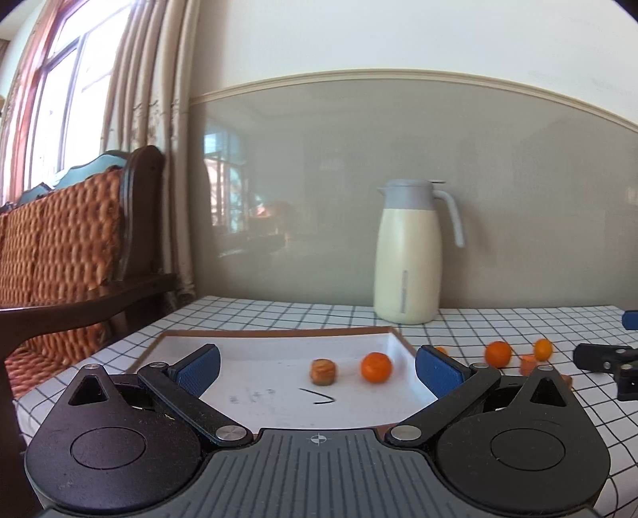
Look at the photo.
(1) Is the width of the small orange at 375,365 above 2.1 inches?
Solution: No
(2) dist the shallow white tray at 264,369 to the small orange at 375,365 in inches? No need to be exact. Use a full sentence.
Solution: From the shallow white tray at 264,369 to the small orange at 375,365 it is 6 inches.
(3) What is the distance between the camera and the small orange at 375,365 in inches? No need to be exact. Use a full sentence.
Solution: The distance between the camera and the small orange at 375,365 comes out to 13 inches.
